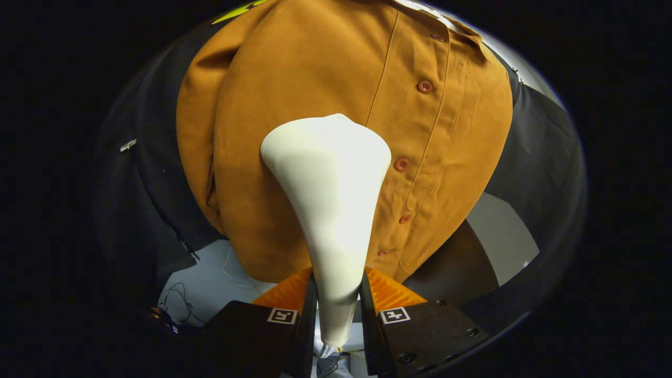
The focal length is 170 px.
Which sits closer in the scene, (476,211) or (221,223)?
(221,223)

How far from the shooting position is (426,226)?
0.216 m

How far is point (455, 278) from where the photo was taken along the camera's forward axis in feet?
0.693

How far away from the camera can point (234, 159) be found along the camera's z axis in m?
0.120

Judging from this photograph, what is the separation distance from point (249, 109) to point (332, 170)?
83mm

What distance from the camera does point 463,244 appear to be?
22.0 cm

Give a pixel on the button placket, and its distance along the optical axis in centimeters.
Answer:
(415, 136), 13.9 centimeters

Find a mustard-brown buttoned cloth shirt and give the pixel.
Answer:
(294, 105)

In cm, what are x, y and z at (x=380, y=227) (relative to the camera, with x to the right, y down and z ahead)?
(4.8, 4.2, 19.6)

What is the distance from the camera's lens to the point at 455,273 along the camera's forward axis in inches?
8.52

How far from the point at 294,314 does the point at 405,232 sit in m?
0.186

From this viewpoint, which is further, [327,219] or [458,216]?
[458,216]

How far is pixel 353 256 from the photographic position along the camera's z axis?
4.36 inches

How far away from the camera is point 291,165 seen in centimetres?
11.3

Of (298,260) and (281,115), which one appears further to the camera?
(298,260)

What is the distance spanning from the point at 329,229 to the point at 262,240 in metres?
0.111

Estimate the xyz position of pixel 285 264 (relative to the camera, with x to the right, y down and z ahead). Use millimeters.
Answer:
(-74, 107, 209)

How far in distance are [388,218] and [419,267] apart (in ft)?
0.711

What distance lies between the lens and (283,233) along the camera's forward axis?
174 millimetres
